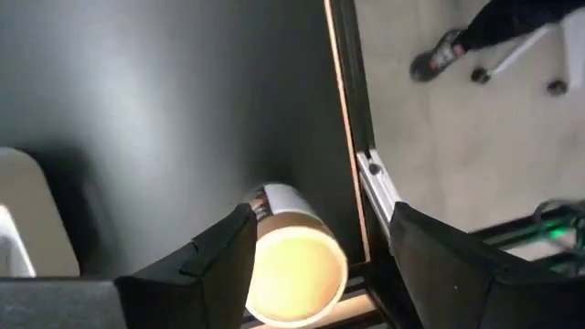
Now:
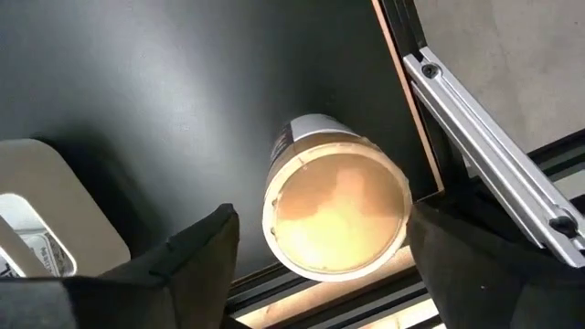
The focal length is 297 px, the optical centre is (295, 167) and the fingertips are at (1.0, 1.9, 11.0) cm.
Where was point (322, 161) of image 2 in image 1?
[293, 241]
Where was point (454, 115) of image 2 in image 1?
[386, 210]
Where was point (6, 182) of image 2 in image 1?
out of view
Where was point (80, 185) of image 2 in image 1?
[53, 200]
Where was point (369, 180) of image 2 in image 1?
[322, 261]
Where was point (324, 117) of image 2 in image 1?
[292, 191]
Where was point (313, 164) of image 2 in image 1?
[287, 242]
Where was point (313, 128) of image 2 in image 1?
[288, 204]
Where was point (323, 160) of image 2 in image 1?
[293, 240]
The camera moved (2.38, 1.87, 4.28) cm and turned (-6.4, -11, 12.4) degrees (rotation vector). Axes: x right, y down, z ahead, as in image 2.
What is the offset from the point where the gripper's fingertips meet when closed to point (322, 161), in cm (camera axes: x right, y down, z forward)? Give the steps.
Same point in image 1: (293, 241)
Lens distortion: small
Without the rotation = (293, 241) rotated by (6.4, 11, -12.4) degrees = (362, 200)
Parallax in x = 362 − 322 = 40 px
Pixels from centre = 362 − 295 = 67 px
Depth = (focal length × move right − pixels from centre × move ahead) / parallax = (297 × 2.38 − 67 × 4.28) / 40 = (706.86 − 286.76) / 40 = 420.1 / 40 = 10.5 cm
Right of the camera = (x − centre x) × depth / focal length = (322 − 295) × 10.5 / 297 = 1.0 cm
Down from the camera = (y − centre y) × depth / focal length = (161 − 167) × 10.5 / 297 = -0.2 cm
From the fingertips = (right, down, depth) − fingertips = (1.0, -0.2, 10.5) − (1.0, 1.9, 11.0) = (0.0, -2.1, -0.5) cm
Between the fingers? no
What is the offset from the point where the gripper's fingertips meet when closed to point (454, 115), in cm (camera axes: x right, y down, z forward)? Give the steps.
Same point in image 1: (386, 210)
Lens distortion: small
Without the rotation = (386, 210) rotated by (6.4, 11, -12.4) degrees = (456, 150)
Parallax in y = 150 − 115 = 35 px
Pixels from centre = 150 − 167 = -17 px
Depth = (focal length × move down − pixels from centre × move ahead) / parallax = (297 × 1.87 − (-17) × 4.28) / 35 = (555.39 − (-72.76)) / 35 = 628.15 / 35 = 17.9 cm
Right of the camera = (x − centre x) × depth / focal length = (454 − 295) × 17.9 / 297 = 9.6 cm
Down from the camera = (y − centre y) × depth / focal length = (115 − 167) × 17.9 / 297 = -3.1 cm
From the fingertips = (right, down, depth) − fingertips = (9.6, -3.1, 17.9) − (1.0, 1.9, 11.0) = (8.6, -5.0, 6.9) cm
Between the fingers? no
